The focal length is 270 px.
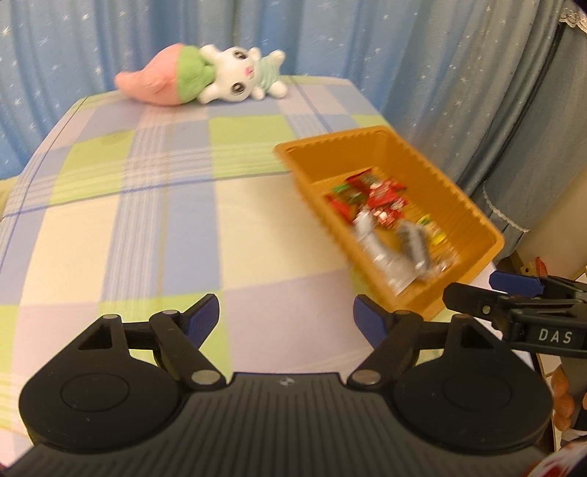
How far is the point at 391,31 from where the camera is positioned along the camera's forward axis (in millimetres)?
663

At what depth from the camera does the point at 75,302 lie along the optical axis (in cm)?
24.5

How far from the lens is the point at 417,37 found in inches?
25.68

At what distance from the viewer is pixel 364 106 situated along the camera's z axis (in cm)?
58.4

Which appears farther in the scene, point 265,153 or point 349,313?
point 265,153

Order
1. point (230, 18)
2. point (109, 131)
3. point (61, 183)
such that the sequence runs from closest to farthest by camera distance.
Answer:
point (61, 183)
point (109, 131)
point (230, 18)

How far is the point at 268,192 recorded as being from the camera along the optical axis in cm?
37.8

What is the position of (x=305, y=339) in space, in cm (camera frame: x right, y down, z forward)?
(1.9, 10.7, 25.9)

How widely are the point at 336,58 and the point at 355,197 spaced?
0.557 m

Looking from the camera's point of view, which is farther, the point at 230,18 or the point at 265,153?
the point at 230,18

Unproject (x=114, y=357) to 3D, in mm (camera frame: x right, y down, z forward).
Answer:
(-48, 35, 59)

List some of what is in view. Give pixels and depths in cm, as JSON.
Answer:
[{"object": "pastel checked sheet", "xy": [146, 228], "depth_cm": 32.1}, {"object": "blue star-print curtain", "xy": [109, 37], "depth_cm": 48.2}]

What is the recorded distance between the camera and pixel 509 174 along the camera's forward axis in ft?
2.981

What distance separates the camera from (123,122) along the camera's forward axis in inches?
18.28

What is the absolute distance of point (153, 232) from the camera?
0.318m

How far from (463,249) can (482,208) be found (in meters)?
1.065

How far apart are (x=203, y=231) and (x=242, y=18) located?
59.4cm

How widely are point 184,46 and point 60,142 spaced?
1.110ft
